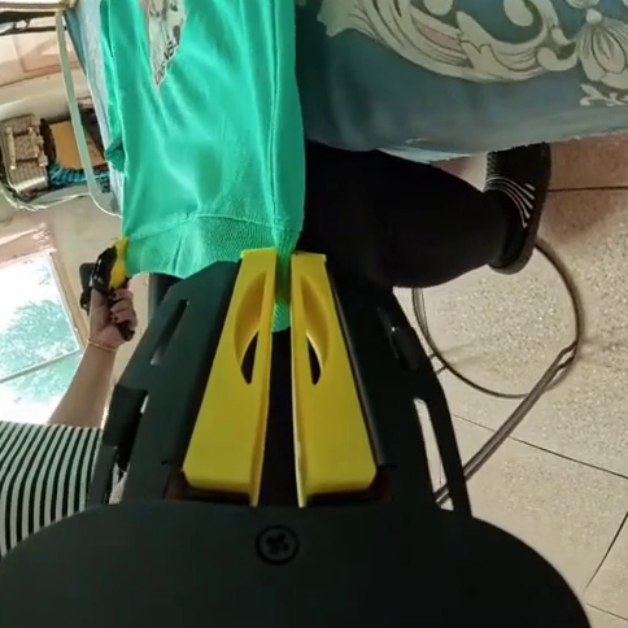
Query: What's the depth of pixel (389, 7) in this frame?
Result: About 0.166m from the camera.
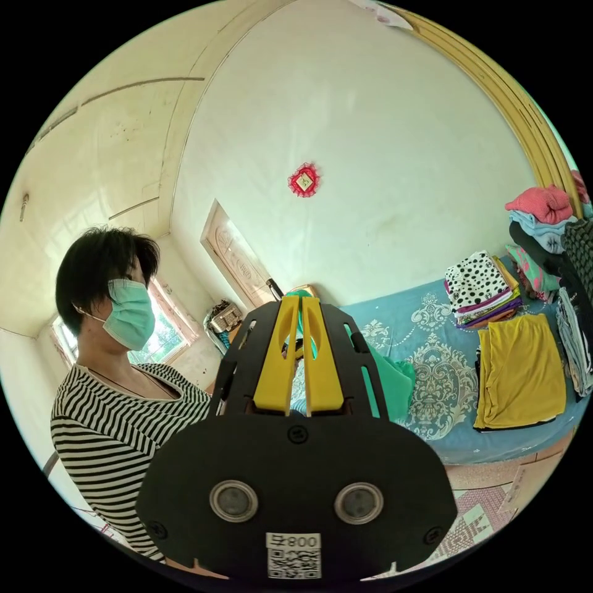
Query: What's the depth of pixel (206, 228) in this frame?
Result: About 2.858m from the camera.
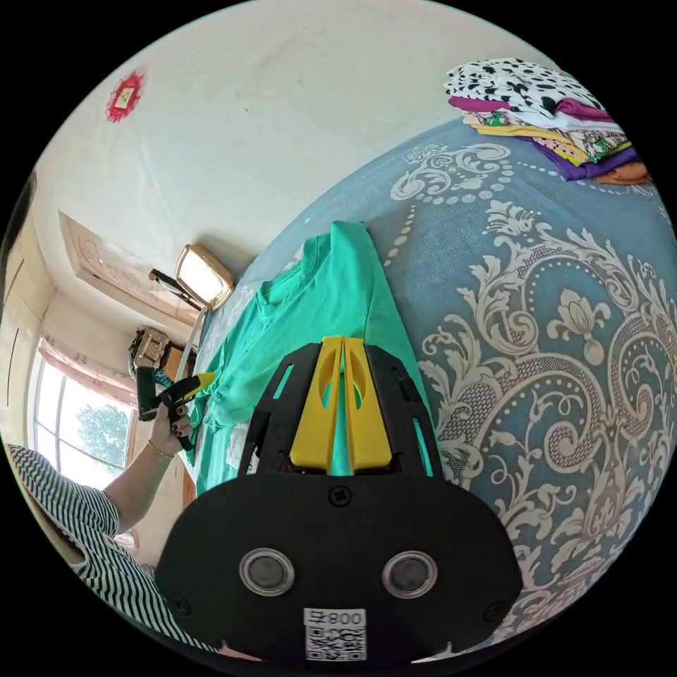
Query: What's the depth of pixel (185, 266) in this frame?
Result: About 1.054m from the camera.
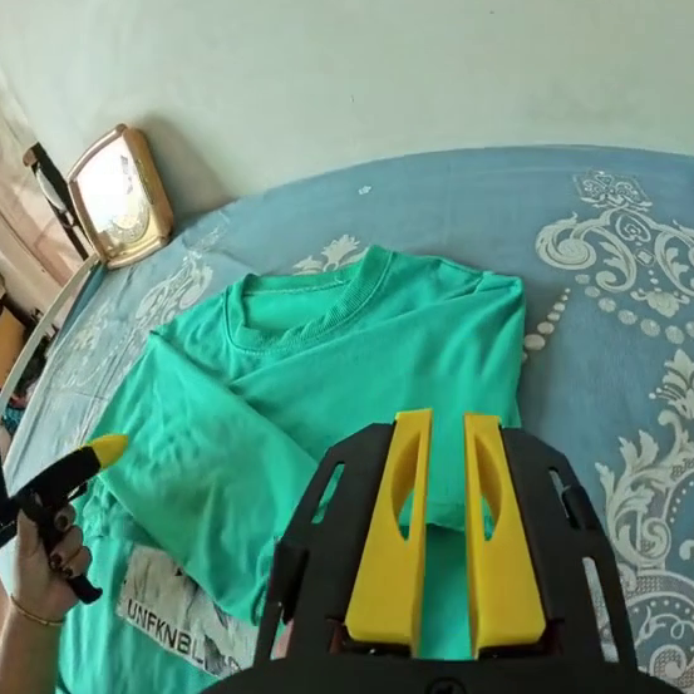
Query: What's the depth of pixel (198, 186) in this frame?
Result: About 1.108m from the camera.
